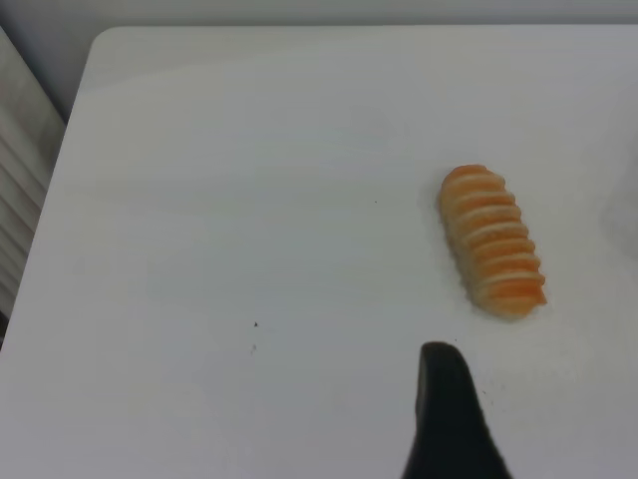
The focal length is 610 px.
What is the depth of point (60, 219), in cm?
57.2
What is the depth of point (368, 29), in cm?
68.5
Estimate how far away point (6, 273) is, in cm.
76.3
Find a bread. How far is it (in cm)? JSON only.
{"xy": [494, 242], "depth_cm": 50.4}
